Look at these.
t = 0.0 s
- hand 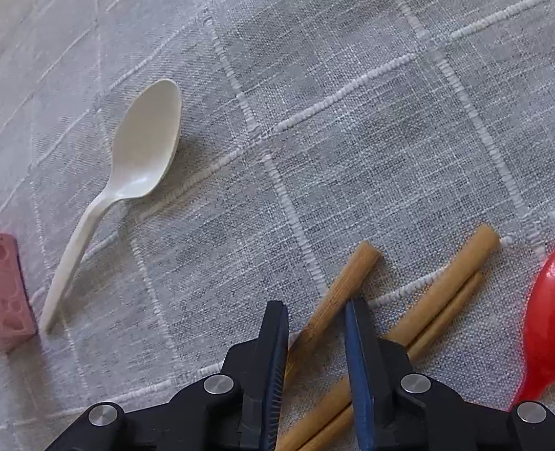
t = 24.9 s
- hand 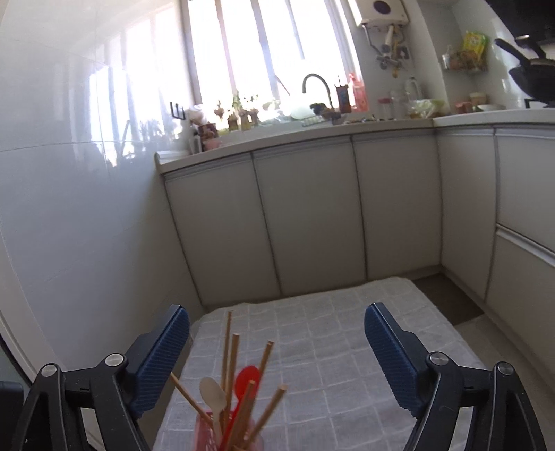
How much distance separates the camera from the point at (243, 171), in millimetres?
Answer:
976 millimetres.
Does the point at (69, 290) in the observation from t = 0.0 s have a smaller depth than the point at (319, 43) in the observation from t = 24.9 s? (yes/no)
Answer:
Yes.
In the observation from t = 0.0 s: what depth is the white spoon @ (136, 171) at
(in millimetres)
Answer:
151 millimetres.
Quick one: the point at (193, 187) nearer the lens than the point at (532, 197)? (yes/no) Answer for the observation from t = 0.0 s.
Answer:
No.
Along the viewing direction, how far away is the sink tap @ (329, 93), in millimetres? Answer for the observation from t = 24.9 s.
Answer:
1224 millimetres.
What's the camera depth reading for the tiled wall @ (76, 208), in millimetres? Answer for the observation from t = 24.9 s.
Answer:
495 millimetres.
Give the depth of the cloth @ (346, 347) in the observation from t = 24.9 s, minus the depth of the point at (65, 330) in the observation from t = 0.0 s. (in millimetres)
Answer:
299 millimetres.
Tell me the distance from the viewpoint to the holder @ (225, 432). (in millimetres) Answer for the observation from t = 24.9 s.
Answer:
242 millimetres.
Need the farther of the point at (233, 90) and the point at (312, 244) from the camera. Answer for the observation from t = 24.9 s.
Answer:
The point at (233, 90).
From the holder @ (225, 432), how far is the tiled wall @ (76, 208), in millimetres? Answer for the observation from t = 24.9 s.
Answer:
595 millimetres.
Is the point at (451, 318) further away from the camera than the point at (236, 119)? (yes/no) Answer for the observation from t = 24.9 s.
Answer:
No.
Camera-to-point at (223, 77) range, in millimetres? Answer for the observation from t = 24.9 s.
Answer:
1405 millimetres.
